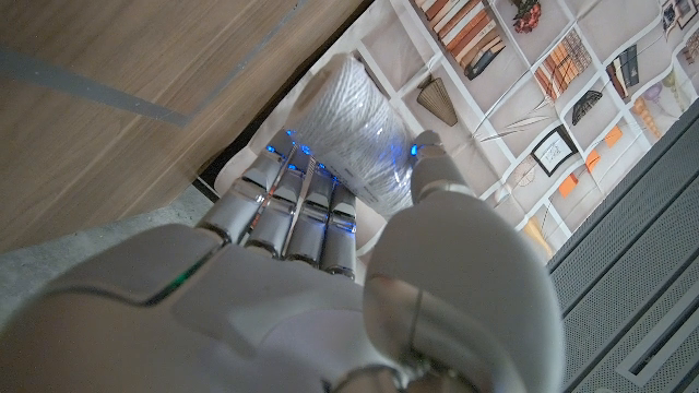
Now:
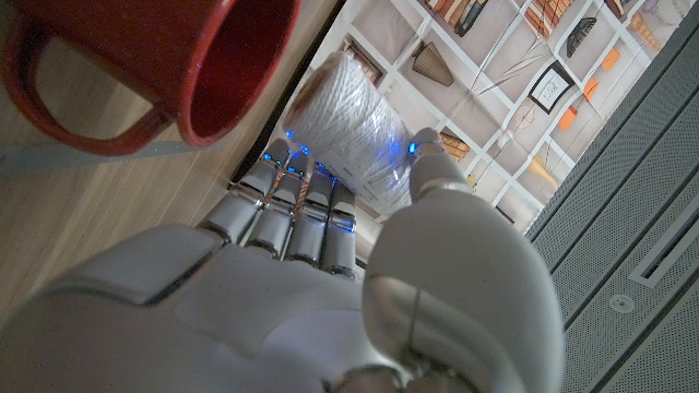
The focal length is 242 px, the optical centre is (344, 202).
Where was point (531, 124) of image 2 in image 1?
[531, 184]
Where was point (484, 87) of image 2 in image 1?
[487, 135]
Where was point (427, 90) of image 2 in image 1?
[429, 125]
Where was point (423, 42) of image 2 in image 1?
[431, 75]
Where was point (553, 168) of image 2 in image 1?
[549, 234]
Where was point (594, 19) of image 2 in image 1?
[600, 93]
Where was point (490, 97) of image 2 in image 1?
[493, 147]
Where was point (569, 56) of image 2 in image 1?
[574, 123]
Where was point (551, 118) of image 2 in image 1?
[551, 181]
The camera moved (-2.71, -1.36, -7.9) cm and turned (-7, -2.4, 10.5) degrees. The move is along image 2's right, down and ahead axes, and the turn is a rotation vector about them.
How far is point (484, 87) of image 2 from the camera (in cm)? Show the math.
Same point in image 1: (487, 135)
Lens distortion: small, but non-square pixels can throw off triangulation
Depth by eye ≈ 69.5 cm
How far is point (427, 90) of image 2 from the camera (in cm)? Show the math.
Same point in image 1: (429, 125)
Lens distortion: small, but non-square pixels can throw off triangulation
Depth by eye ≈ 68.9 cm
